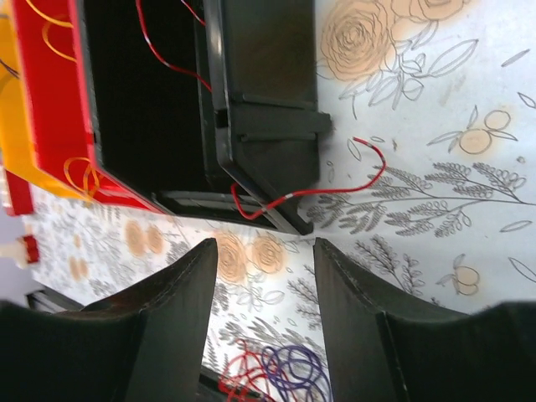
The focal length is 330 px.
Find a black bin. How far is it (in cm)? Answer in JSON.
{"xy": [177, 141], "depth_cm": 23.0}
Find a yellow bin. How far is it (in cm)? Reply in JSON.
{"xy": [15, 138], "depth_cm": 35.3}
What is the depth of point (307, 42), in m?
0.170
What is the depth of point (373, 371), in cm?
6.5
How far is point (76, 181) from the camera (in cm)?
28.0
